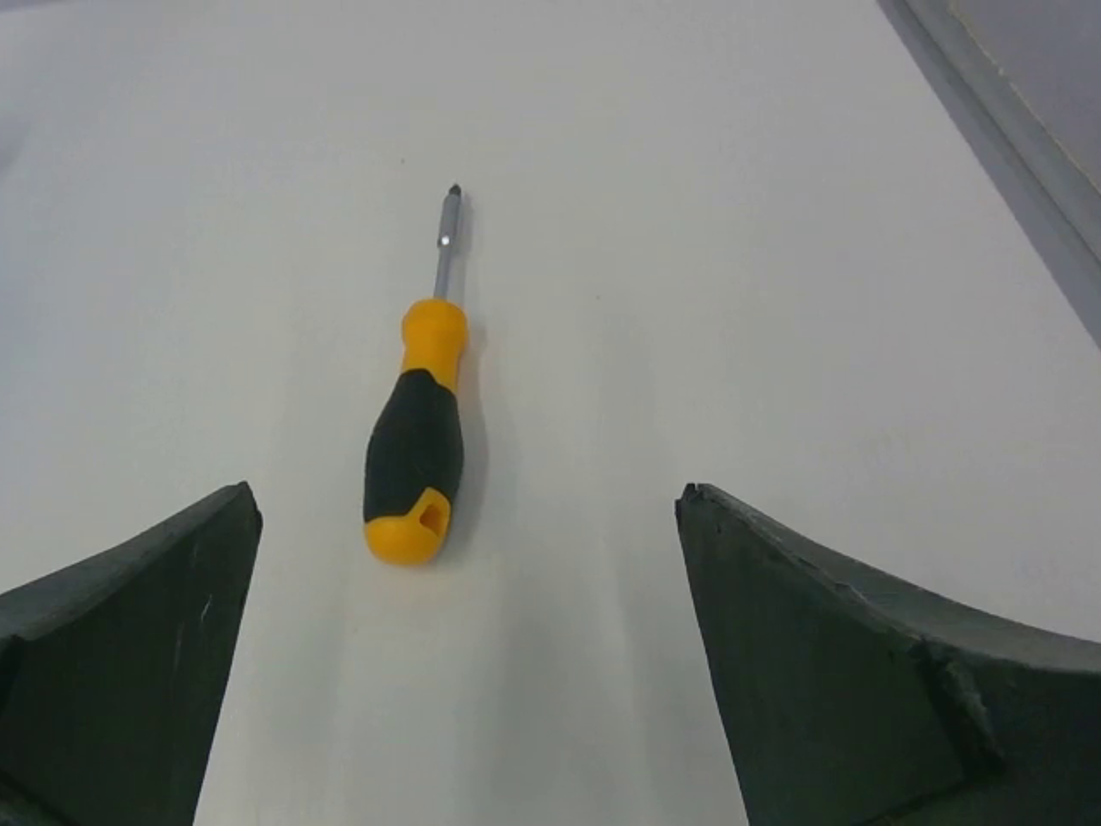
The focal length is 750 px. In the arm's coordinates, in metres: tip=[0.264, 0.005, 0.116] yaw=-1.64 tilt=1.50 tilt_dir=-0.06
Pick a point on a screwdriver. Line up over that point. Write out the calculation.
Screwdriver: pixel (415, 448)
Where the gripper would land: (516, 659)
Offset right in the image: about -0.028 m
Offset up in the image: about 0.060 m
Image right, in the arm's axes = (cos(yaw), sin(yaw)) = (cos(-1.64), sin(-1.64)) = (-0.069, -0.998)
Image up, in the arm's axes = (-sin(yaw), cos(yaw)) = (0.998, -0.069)
Move = offset right * image right + offset up * image up = -0.028 * (-0.069, -0.998) + 0.060 * (0.998, -0.069) = (0.062, 0.024) m
Goal = tip + move = (0.264, 0.005) + (0.062, 0.024) = (0.326, 0.029) m
Length of the move = sqrt(0.062^2 + 0.024^2) = 0.066 m
Lined up to begin with (within 0.02 m)? 0.066 >= 0.02, so no
